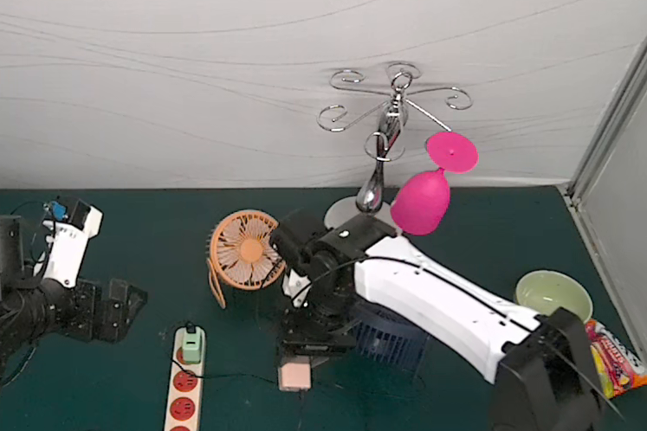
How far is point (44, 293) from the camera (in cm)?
63.5
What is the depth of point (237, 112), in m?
1.121
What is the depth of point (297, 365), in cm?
86.6
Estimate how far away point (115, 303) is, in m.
0.671
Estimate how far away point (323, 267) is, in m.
0.668
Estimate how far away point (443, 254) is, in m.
1.144
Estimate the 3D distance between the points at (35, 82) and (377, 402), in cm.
76.9
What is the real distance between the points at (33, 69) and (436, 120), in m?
0.656
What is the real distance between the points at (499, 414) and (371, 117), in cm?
52.2
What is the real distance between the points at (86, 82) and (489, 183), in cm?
78.5
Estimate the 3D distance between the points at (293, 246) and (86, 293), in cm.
24.7
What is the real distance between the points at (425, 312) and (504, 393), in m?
0.104
